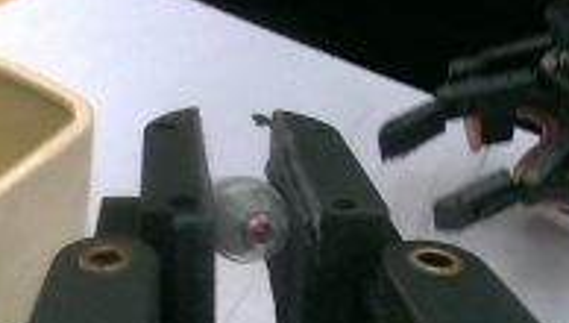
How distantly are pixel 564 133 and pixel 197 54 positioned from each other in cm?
28.8

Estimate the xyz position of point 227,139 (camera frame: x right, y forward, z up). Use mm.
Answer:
(-40, 439, 15)

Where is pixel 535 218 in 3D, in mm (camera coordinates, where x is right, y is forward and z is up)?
(170, 464, -41)

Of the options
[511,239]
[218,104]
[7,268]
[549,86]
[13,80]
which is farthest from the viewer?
[218,104]

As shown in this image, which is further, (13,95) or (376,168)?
(376,168)

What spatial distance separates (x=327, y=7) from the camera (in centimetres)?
117.5

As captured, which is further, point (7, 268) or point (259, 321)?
point (259, 321)

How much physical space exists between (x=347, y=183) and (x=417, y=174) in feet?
1.26

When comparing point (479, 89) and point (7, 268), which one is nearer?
point (7, 268)

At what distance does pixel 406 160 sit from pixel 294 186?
1.279 feet

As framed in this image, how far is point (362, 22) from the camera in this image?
116.0 cm

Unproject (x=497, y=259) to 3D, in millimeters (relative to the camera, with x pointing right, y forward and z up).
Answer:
(130, 414, -62)

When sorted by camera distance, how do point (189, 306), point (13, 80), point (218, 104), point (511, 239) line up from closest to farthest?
1. point (189, 306)
2. point (13, 80)
3. point (511, 239)
4. point (218, 104)

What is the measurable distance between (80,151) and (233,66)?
300mm

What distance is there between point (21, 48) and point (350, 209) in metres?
0.44

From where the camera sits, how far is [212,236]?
0.08 m

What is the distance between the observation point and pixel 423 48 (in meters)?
1.14

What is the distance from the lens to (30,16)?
507 mm

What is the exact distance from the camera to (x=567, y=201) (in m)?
0.33

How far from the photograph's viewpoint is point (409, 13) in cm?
112.2

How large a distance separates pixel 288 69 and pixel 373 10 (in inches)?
25.21

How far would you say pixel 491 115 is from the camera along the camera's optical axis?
15.22 inches

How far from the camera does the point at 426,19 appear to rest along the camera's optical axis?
1113 mm
